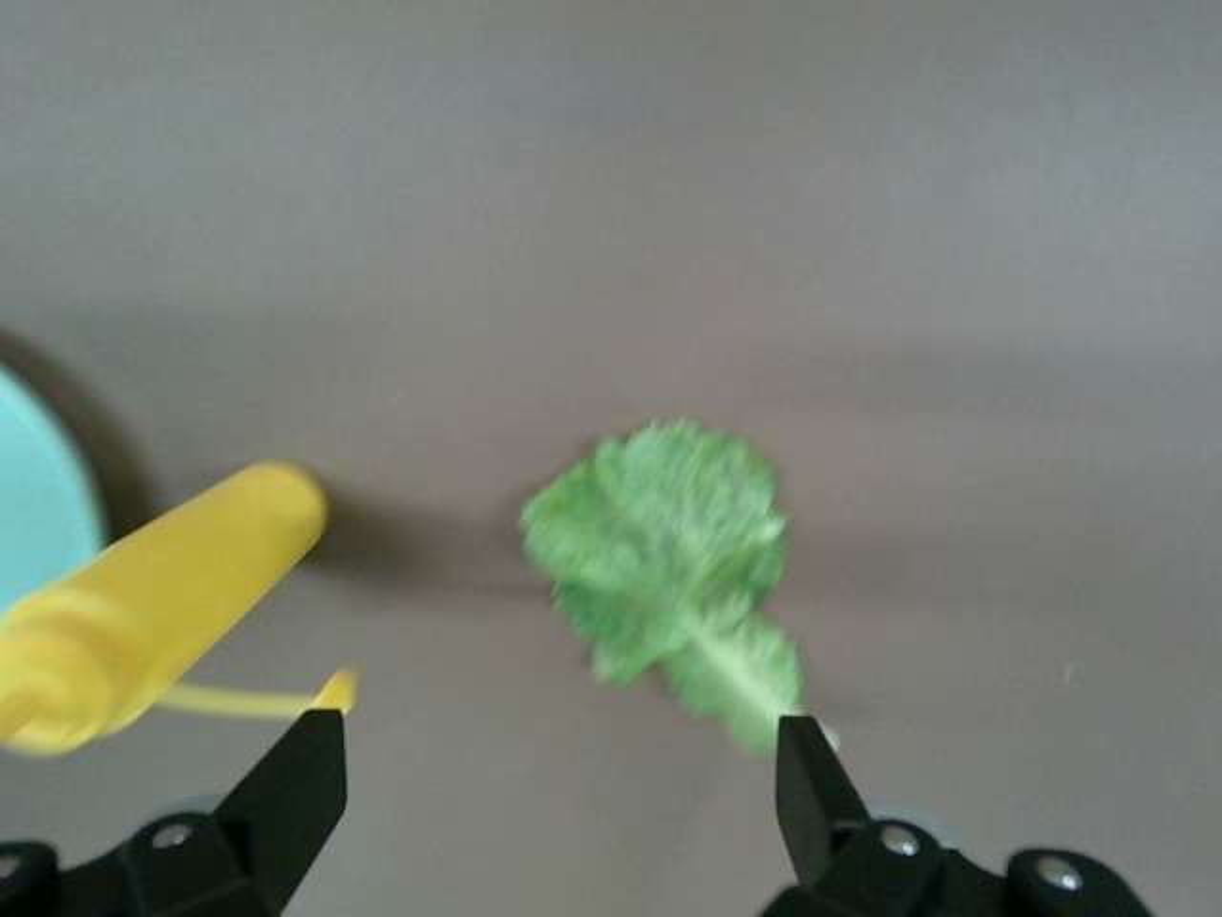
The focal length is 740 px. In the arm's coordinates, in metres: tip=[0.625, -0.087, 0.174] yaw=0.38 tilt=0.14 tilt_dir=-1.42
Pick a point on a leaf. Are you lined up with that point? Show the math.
Leaf: at (655, 535)
Where the gripper would land: (599, 502)
Error right in the image ≈ 0.025 m
Error up in the image ≈ -0.014 m
Image right, in the arm's axes = (cos(yaw), sin(yaw)) = (cos(0.38), sin(0.38)) = (0.929, 0.371)
Image up, in the arm's axes = (-sin(yaw), cos(yaw)) = (-0.371, 0.929)
Move = error right × image right + error up × image up = 0.025 × (0.929, 0.371) + (-0.014) × (-0.371, 0.929) = (0.028, -0.004) m
Goal = tip + move = (0.625, -0.087) + (0.028, -0.004) = (0.653, -0.091) m
Distance to move = √(0.028² + (-0.004)²) = 0.028 m
Lined up (within 0.02 m)? 0.028 ≥ 0.02, so no
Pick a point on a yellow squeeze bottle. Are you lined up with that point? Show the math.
Yellow squeeze bottle: at (96, 644)
Where the gripper would land: (599, 502)
Error right in the image ≈ -0.137 m
Error up in the image ≈ -0.001 m
Image right, in the arm's axes = (cos(yaw), sin(yaw)) = (cos(0.38), sin(0.38)) = (0.929, 0.371)
Image up, in the arm's axes = (-sin(yaw), cos(yaw)) = (-0.371, 0.929)
Move = error right × image right + error up × image up = -0.137 × (0.929, 0.371) + (-0.001) × (-0.371, 0.929) = (-0.127, -0.052) m
Goal = tip + move = (0.625, -0.087) + (-0.127, -0.052) = (0.498, -0.139) m
Distance to move = √((-0.127)² + (-0.052)²) = 0.137 m
Lined up (within 0.02 m)? 0.137 ≥ 0.02, so no
